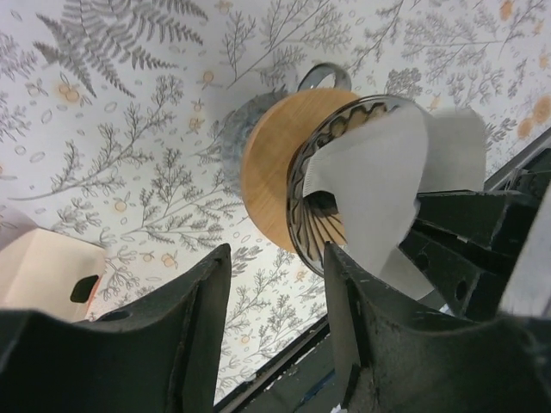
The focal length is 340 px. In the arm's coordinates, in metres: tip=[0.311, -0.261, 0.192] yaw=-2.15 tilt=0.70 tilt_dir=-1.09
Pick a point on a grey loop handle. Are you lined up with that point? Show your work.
Grey loop handle: pixel (320, 70)
Going straight down, the gripper lands at: (201, 180)
Gap right in the picture: about 0.121 m
Gap up in the picture: about 0.100 m
Picture right, in the arm's axes = (cos(yaw), sin(yaw)) = (cos(-2.15), sin(-2.15)) = (-0.547, -0.837)
Picture up, in the arm's axes = (-sin(yaw), cos(yaw)) = (0.837, -0.547)
Move = gap right * picture right + gap up * picture up = 0.121 * (-0.547, -0.837) + 0.100 * (0.837, -0.547) = (0.018, -0.156) m
Goal = tip + move = (0.311, -0.261) + (0.018, -0.156) = (0.329, -0.417) m
Distance to move = sqrt(0.018^2 + (-0.156)^2) = 0.157 m
Lined up (within 0.02 m)? 0.157 >= 0.02, so no
